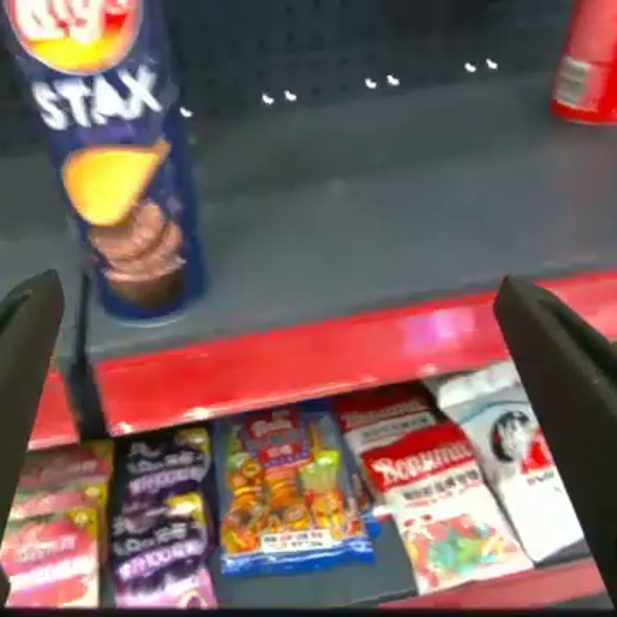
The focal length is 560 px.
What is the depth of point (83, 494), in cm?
67.7
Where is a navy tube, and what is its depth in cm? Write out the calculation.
Position in the image: (113, 163)
Endpoints: (56, 163), (186, 139)
Size in the image = sqrt((186 - 56)^2 + (163 - 139)^2) = 132 px
Real size: about 6.1 cm
Depth = focal length * real size / size in the image = 560 * 6.1 / 132 = 25.9 cm
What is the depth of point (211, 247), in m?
0.365
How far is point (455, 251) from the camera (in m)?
0.337
